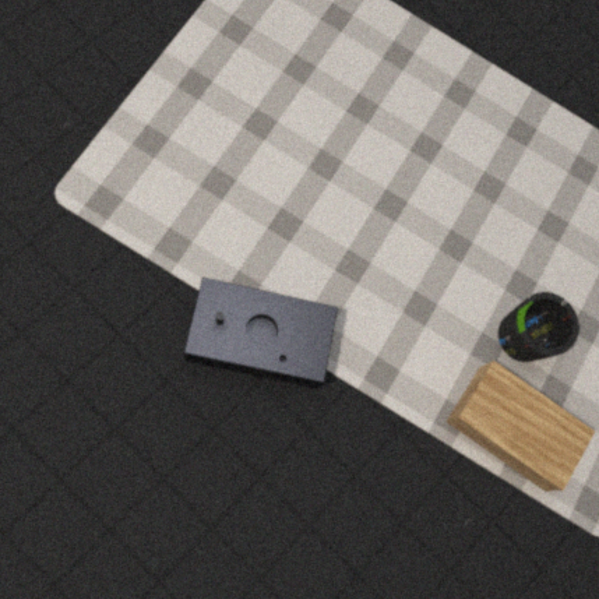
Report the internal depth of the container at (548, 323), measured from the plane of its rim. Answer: About 2.6 centimetres
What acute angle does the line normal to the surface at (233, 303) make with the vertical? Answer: About 0°
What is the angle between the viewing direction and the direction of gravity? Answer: About 17°
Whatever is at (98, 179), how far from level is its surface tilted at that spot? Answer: About 0°
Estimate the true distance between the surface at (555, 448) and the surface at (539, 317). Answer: About 8.0 centimetres
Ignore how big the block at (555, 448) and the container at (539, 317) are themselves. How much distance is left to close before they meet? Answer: About 1.5 centimetres
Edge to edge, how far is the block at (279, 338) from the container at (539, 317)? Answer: About 10.0 centimetres
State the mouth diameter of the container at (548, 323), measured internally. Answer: About 2.9 centimetres
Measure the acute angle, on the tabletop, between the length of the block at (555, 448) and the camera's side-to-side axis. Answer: About 35°
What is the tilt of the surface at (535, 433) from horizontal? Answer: About 0°
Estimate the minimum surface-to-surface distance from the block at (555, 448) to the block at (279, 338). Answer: About 7.7 centimetres
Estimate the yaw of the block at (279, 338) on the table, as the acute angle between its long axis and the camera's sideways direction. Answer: About 11°
